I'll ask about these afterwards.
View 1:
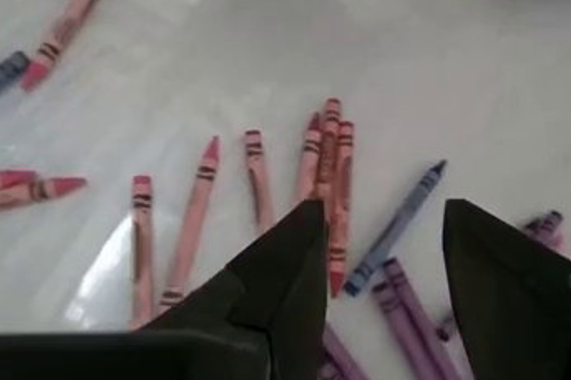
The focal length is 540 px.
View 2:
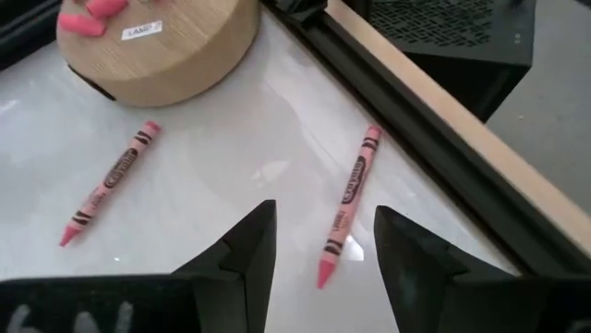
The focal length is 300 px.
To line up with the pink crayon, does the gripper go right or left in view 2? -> left
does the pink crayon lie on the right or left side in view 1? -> left
